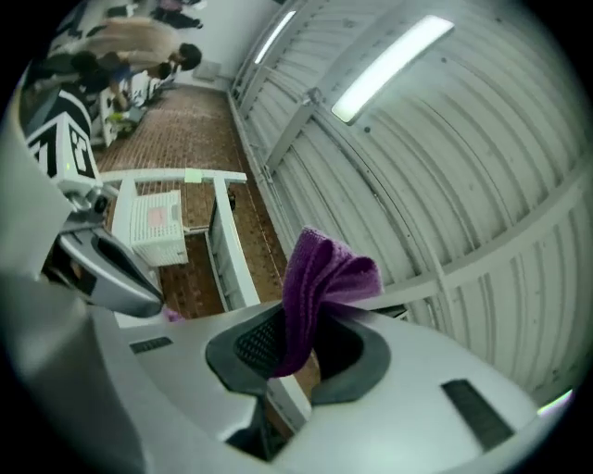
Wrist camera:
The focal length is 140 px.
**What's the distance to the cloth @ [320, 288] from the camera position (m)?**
about 0.081 m

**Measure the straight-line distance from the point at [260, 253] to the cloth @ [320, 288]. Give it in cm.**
about 128.2 cm

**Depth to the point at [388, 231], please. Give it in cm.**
about 102.4 cm

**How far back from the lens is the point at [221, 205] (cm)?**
about 56.2 cm

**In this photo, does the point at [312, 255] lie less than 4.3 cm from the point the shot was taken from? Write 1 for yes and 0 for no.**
0

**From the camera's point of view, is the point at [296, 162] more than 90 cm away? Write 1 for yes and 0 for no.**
1

